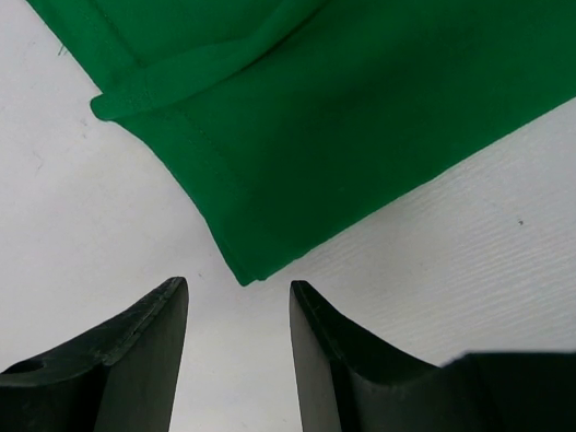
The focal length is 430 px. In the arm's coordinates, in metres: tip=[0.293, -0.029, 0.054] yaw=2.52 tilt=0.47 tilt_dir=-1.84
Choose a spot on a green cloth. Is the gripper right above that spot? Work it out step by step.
Green cloth: at (300, 95)
Going straight down, the gripper lands at: (255, 243)
Error right in the image ≈ 0.016 m
Error up in the image ≈ 0.060 m
Image right, in the arm's axes = (cos(yaw), sin(yaw)) = (cos(2.52), sin(2.52)) = (-0.813, 0.582)
Image up, in the arm's axes = (-sin(yaw), cos(yaw)) = (-0.582, -0.813)
Move = error right × image right + error up × image up = 0.016 × (-0.813, 0.582) + 0.060 × (-0.582, -0.813) = (-0.048, -0.039) m
New position = tip + move = (0.293, -0.029) + (-0.048, -0.039) = (0.245, -0.068) m
Length of the move = √((-0.048)² + (-0.039)²) = 0.062 m
Lined up (within 0.02 m)? 0.062 ≥ 0.02, so no
